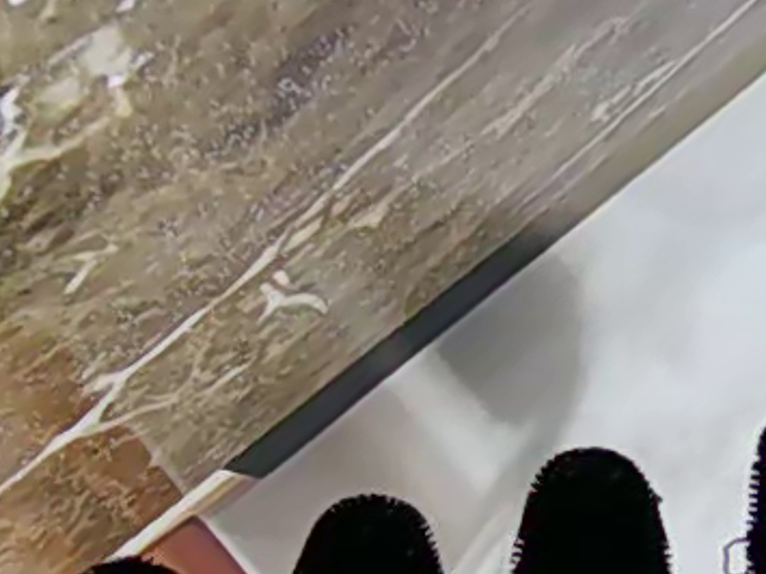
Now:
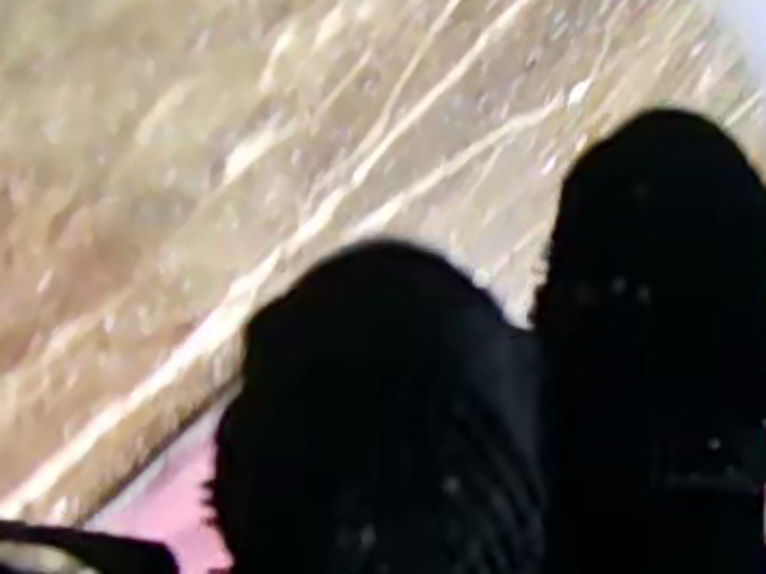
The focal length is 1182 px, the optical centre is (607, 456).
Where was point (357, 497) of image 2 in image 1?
moved
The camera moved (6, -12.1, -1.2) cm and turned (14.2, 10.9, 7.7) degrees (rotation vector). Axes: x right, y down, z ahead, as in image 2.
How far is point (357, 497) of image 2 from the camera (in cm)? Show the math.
Match in image 1: it moved, so can't triangulate
Estimated depth ≈ 7.1 cm
